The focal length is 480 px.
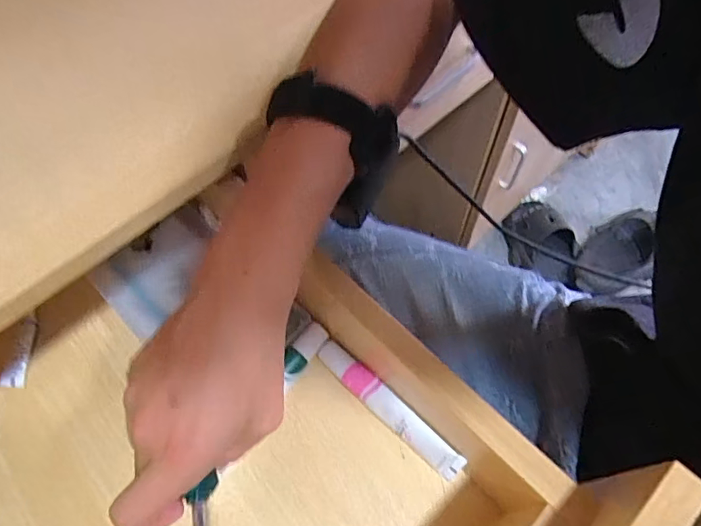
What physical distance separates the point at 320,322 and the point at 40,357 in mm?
223

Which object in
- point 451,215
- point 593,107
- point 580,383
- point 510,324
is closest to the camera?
point 580,383

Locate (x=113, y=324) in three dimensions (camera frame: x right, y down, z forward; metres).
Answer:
(-0.189, 0.049, 0.373)

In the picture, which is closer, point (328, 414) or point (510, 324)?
point (328, 414)

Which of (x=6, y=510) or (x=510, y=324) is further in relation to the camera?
(x=510, y=324)

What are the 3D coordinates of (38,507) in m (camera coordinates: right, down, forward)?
(-0.211, 0.164, 0.316)

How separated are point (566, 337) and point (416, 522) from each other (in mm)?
212

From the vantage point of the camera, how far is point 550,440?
41.5 cm

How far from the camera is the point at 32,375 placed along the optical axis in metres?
0.358

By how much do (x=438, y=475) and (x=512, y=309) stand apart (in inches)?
7.60

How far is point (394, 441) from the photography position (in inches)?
13.36

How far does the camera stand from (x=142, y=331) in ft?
1.216

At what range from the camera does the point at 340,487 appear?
0.322m

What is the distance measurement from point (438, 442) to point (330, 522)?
0.086 metres

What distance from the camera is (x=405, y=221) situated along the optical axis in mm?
939

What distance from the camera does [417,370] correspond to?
0.928ft

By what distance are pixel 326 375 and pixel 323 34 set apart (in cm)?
23.4

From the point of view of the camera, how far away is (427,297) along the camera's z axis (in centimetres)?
49.6

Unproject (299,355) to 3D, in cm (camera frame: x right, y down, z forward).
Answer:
(-3.9, 6.8, 35.6)

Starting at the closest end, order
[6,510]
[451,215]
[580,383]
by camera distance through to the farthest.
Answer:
[6,510] < [580,383] < [451,215]

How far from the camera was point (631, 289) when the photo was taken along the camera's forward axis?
0.995 meters

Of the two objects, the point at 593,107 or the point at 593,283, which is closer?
the point at 593,107

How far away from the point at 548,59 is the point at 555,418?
0.365 metres
